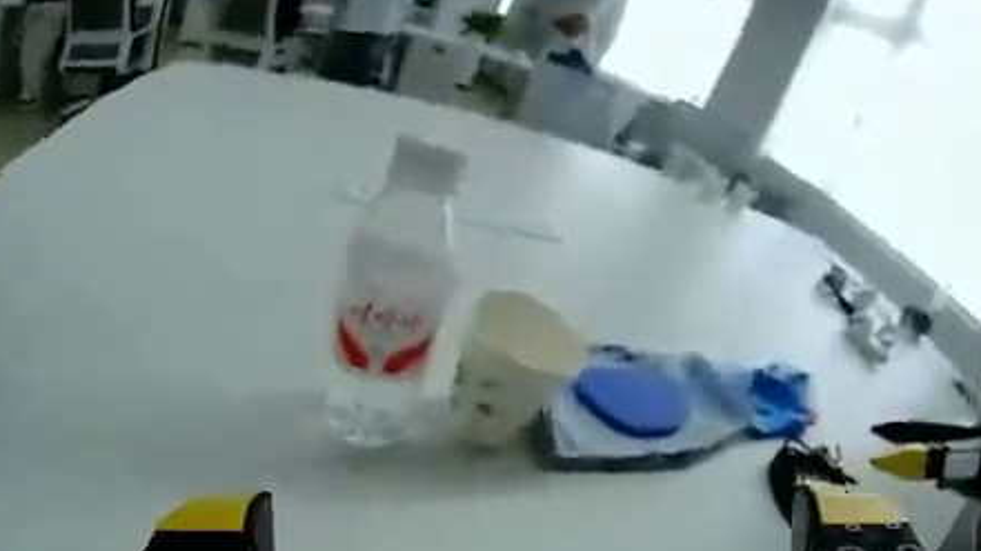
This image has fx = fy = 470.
Operator: From the camera's view, which way should the bottle seen at (399, 274) be slid if it is meant to get closer to the blue disc seen at (637, 401) sideways: right or left?
Robot: right
Operator: As the camera sees it, on which side, right or left, is the bottle seen at (399, 274) free to be touched without a sideways swipe also catching the blue disc seen at (637, 401)?
Robot: left
Operator: Suppose a person claims the bottle seen at (399, 274) is farther from the lens than the blue disc seen at (637, 401). Is that person right or wrong?
Robot: wrong
